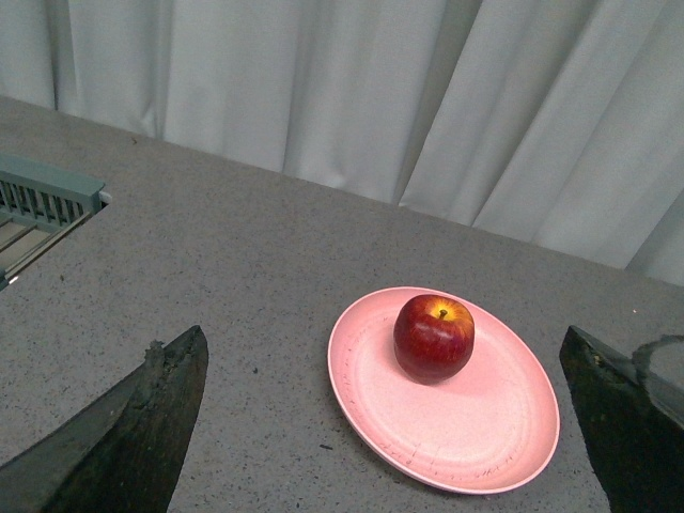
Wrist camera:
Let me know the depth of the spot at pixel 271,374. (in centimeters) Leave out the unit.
39.5
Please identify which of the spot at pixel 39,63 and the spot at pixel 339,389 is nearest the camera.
spot at pixel 339,389
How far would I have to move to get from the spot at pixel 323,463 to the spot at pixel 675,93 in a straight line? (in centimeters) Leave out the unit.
62.2
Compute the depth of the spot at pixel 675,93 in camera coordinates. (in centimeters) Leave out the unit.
54.7
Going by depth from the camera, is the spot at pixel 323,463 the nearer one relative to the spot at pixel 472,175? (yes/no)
Yes.
